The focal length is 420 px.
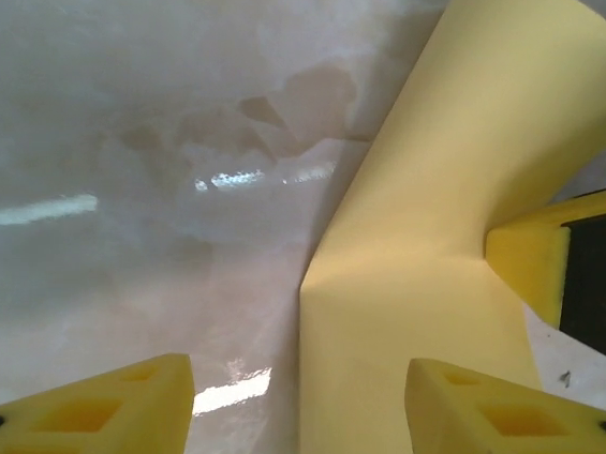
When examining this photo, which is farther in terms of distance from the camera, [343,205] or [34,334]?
[343,205]

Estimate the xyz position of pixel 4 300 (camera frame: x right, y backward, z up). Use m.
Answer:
(-0.082, -0.113, -0.020)

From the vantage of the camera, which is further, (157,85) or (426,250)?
(426,250)

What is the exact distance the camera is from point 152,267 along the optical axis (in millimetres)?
126

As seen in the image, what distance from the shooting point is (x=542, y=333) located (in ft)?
0.619

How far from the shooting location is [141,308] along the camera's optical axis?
126 millimetres

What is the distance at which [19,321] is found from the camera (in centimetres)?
11.5

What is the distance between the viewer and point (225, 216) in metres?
0.132

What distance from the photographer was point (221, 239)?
13.2 cm

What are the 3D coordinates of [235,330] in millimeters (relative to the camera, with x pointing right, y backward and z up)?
(-22, -138, -34)

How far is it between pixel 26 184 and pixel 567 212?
0.162 meters

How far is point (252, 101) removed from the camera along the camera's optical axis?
130 millimetres

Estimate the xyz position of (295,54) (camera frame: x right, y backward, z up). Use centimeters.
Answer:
(-0.2, -13.2, 5.5)

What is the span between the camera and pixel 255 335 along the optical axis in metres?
0.140

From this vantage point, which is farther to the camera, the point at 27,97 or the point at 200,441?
the point at 200,441

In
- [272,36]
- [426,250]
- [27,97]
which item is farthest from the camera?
[426,250]

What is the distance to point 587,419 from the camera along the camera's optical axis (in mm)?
66

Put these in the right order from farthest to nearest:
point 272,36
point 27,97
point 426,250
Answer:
1. point 426,250
2. point 272,36
3. point 27,97

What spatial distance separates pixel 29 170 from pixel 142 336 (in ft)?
0.187

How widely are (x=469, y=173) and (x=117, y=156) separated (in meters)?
0.114

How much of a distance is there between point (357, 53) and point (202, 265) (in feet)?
0.282

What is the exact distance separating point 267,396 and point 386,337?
1.90 inches

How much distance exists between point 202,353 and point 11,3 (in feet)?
0.363
